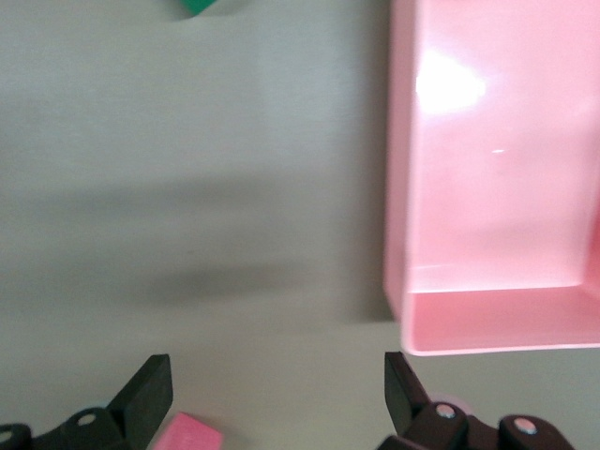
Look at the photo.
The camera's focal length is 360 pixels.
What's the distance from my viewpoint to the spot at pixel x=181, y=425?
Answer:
417 millimeters
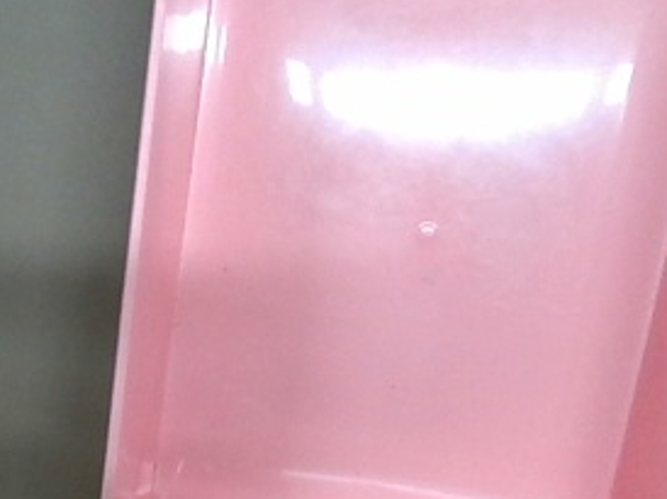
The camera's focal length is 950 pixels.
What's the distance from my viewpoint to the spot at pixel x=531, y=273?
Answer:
442 millimeters
